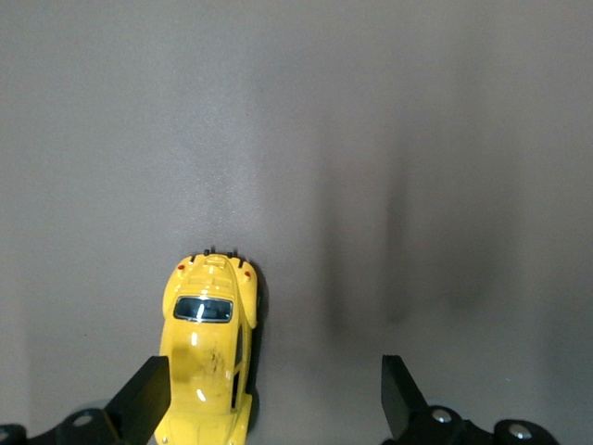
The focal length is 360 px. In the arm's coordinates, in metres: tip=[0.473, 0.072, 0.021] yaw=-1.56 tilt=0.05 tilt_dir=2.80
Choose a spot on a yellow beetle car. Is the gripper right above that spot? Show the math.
Yellow beetle car: at (210, 291)
Going straight down, the gripper lands at: (281, 334)
Offset right in the picture ~ -0.030 m
Offset up in the picture ~ 0.034 m
Picture right, in the arm's axes = (cos(yaw), sin(yaw)) = (cos(-1.56), sin(-1.56)) = (0.011, -1.000)
Picture up, in the arm's axes = (-sin(yaw), cos(yaw)) = (1.000, 0.011)
Move = offset right * picture right + offset up * picture up = -0.030 * (0.011, -1.000) + 0.034 * (1.000, 0.011) = (0.034, 0.030) m
Goal = tip + move = (0.473, 0.072) + (0.034, 0.030) = (0.507, 0.102) m
Length of the move = sqrt(0.034**2 + 0.030**2) = 0.045 m
Lined up (within 0.02 m)? 0.045 >= 0.02, so no
